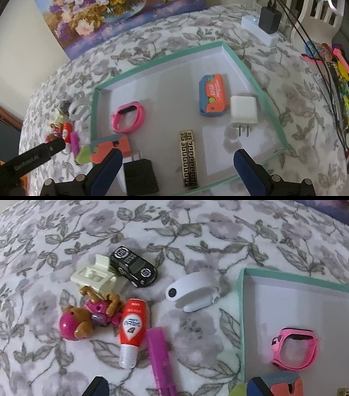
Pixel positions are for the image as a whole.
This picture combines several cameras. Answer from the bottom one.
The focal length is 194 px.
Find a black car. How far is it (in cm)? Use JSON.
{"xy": [133, 265], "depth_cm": 22.6}
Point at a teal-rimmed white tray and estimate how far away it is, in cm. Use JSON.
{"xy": [242, 312], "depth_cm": 19.2}
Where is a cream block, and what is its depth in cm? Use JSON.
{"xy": [96, 276], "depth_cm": 22.0}
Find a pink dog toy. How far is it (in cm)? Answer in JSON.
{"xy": [89, 315], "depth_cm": 20.3}
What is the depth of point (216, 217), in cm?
28.5
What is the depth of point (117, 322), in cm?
21.5
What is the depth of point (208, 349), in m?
0.212
